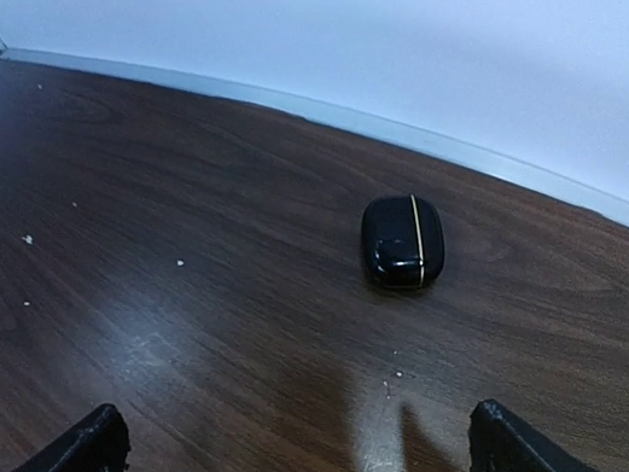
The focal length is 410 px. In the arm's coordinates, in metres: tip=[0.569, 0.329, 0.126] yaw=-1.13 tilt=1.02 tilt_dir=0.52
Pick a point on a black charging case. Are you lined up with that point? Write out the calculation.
Black charging case: at (402, 240)
Where the gripper would land if lowered straight down: (326, 446)
Offset right in the picture ≈ 0.046 m
Offset up in the picture ≈ 0.100 m
Picture right, in the arm's axes = (cos(yaw), sin(yaw)) = (cos(-1.13), sin(-1.13)) = (0.427, -0.904)
Picture up, in the arm's axes = (-sin(yaw), cos(yaw)) = (0.904, 0.427)
Move = offset right × picture right + offset up × picture up = 0.046 × (0.427, -0.904) + 0.100 × (0.904, 0.427) = (0.110, 0.001) m
Goal = tip + move = (0.569, 0.329) + (0.110, 0.001) = (0.679, 0.330) m
Length of the move = √(0.110² + 0.001²) = 0.110 m
Lined up (within 0.02 m)? 0.110 ≥ 0.02, so no
